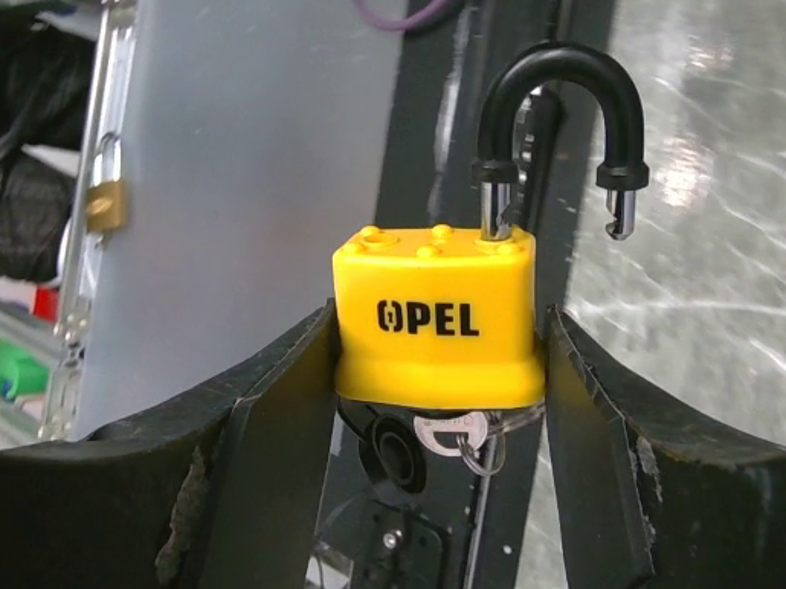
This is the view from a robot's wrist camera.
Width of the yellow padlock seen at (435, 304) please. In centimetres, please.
About 4.2 cm.
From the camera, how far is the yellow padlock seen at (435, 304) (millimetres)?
About 125 mm.
